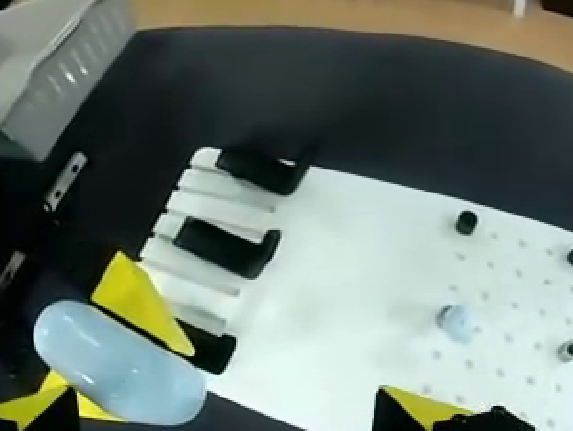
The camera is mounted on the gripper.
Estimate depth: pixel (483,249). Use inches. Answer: About 8.9 inches.
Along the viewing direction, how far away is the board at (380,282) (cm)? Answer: About 22.8 centimetres.
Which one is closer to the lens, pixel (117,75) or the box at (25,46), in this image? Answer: Pixel (117,75).
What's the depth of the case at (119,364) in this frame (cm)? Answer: About 9.8 centimetres.
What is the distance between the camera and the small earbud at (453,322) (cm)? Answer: About 20.4 centimetres.
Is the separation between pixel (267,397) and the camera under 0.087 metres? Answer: No.
